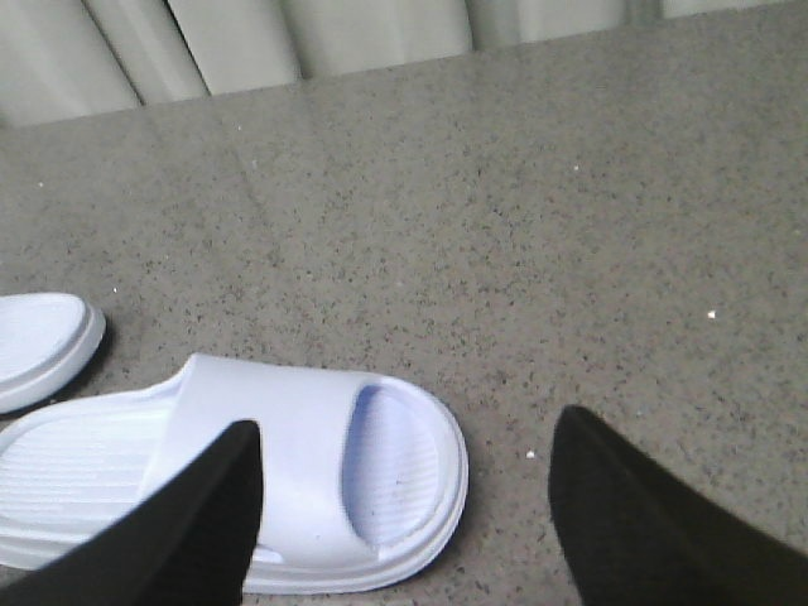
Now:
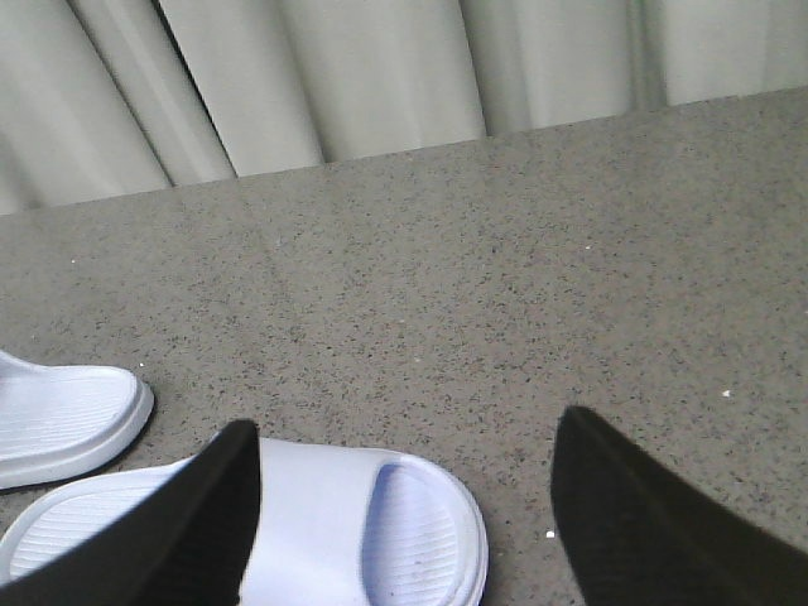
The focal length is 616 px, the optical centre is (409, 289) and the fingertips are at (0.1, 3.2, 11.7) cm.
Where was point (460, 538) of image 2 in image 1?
[441, 458]
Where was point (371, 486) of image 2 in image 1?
[351, 408]
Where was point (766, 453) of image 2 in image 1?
[749, 373]
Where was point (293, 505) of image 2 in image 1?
[272, 427]
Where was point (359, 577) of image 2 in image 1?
[339, 497]
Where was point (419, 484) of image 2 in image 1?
[400, 405]
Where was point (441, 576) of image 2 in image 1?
[421, 495]
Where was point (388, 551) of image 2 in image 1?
[368, 471]
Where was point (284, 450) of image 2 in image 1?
[263, 372]
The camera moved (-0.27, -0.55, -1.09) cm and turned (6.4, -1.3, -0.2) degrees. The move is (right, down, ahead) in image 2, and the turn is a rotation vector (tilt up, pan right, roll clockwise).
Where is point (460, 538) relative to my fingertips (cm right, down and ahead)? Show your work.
In image 1: (441, 458)
Lens distortion: small
With the camera's turn undone = (441, 458) rotated by (-6.4, 1.3, 0.2) degrees = (456, 535)
Parallax in x = 456 - 460 = -4 px, too small to triangulate
Depth by eye: about 26.2 cm
Right of the camera = (x - centre x) * depth / focal length = (460 - 409) * 26.2 / 616 = 2.2 cm
Down from the camera = (y - centre y) * depth / focal length = (538 - 289) * 26.2 / 616 = 10.6 cm
From the fingertips = (right, down, depth) - fingertips = (2.2, 10.6, 26.2) - (0.1, 3.2, 11.7) = (2.1, 7.4, 14.5) cm
Between the fingers? no
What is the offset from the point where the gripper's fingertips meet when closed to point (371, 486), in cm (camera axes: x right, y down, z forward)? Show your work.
In image 1: (351, 408)
Lens distortion: small
With the camera's turn undone = (351, 408) rotated by (-6.4, 1.3, 0.2) degrees = (363, 481)
Parallax in x = 363 - 371 = -8 px, too small to triangulate
Depth by eye: about 27.4 cm
Right of the camera = (x - centre x) * depth / focal length = (371 - 409) * 27.4 / 616 = -1.7 cm
Down from the camera = (y - centre y) * depth / focal length = (486 - 289) * 27.4 / 616 = 8.8 cm
From the fingertips = (right, down, depth) - fingertips = (-1.7, 8.8, 27.4) - (0.1, 3.2, 11.7) = (-1.8, 5.6, 15.7) cm
Between the fingers? no
